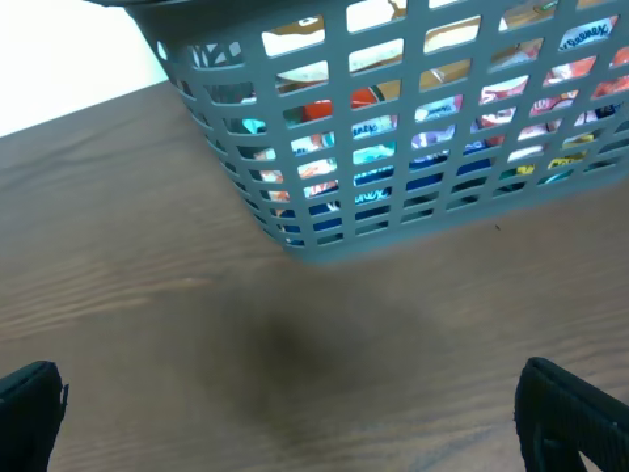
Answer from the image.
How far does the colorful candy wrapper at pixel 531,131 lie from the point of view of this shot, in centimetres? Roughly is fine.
I'd estimate 28 centimeters.

